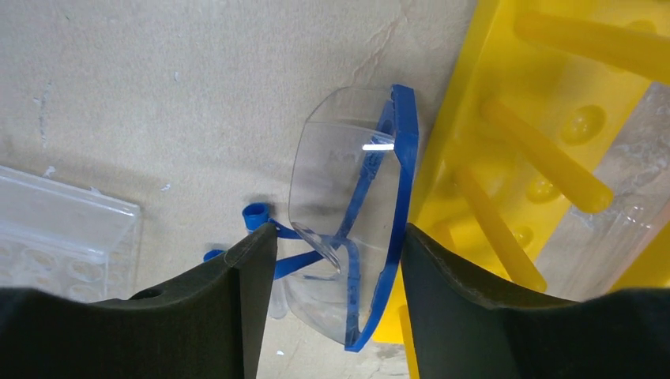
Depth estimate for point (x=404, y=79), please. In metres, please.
0.146
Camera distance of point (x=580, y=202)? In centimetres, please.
8.5
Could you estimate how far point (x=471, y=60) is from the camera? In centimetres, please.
13.2
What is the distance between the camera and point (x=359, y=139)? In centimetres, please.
14.1
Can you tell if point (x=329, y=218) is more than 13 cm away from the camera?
Yes.
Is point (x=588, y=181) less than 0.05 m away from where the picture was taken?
No.
